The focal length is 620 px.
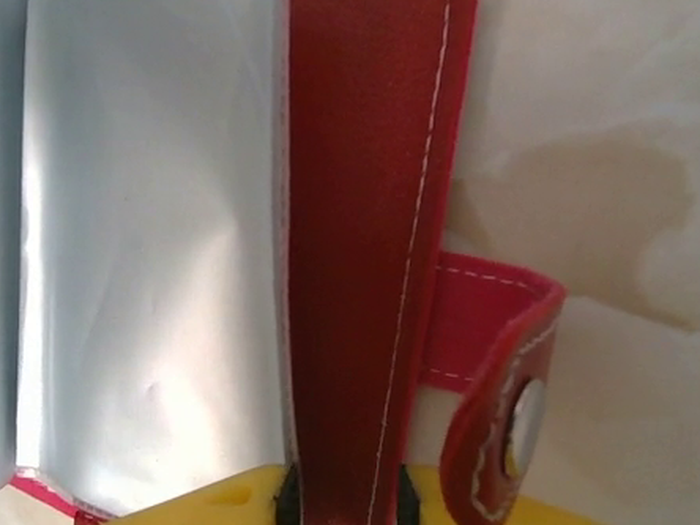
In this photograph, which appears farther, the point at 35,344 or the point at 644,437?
the point at 35,344

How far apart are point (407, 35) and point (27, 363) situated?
8.8cm

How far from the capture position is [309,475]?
106 mm

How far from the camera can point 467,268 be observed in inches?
3.70

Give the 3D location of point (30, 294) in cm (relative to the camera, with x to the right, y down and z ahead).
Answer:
(-5.7, 0.6, 10.9)

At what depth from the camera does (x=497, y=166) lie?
92mm

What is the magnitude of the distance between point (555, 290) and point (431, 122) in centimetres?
3.1

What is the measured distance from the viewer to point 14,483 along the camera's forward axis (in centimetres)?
12.6

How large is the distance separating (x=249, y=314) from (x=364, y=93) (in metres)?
0.04

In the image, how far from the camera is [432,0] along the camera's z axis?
0.09 meters

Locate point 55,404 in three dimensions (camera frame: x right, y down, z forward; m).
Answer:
(-0.053, 0.025, 0.111)

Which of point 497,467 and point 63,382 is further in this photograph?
point 63,382

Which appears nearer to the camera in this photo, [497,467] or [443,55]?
[497,467]

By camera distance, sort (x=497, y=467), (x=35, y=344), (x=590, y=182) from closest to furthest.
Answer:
(x=497, y=467) → (x=590, y=182) → (x=35, y=344)

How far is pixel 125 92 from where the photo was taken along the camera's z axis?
0.09 m

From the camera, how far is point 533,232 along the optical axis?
92mm

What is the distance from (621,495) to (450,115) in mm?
62

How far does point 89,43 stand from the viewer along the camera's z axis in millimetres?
90

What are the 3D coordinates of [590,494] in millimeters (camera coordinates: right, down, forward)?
(37, 35, 94)

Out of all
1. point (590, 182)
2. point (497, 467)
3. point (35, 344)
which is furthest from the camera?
point (35, 344)

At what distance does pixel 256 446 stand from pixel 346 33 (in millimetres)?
65

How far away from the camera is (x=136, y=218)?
9.3cm
